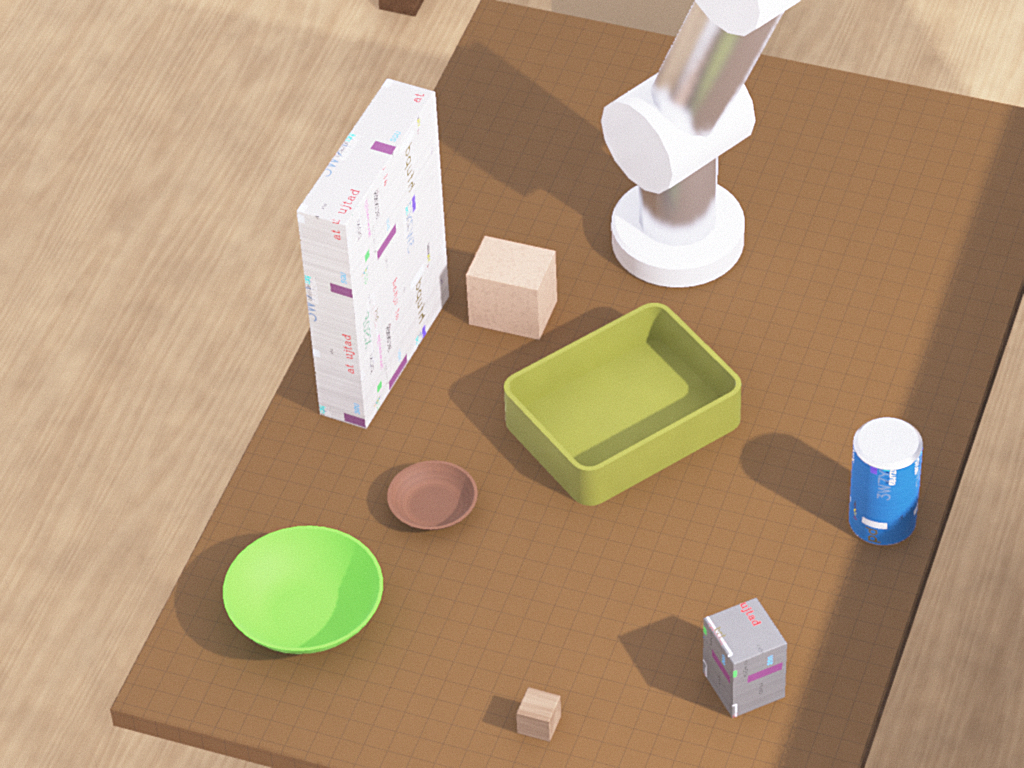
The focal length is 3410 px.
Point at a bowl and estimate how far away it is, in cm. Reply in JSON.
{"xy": [303, 589], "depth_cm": 332.5}
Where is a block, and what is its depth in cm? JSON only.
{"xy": [538, 714], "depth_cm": 317.8}
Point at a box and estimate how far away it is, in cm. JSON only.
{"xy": [744, 657], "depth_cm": 315.0}
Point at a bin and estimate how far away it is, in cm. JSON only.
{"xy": [622, 403], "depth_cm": 347.7}
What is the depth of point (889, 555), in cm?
333.4
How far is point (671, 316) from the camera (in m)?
3.488
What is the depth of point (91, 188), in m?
4.604
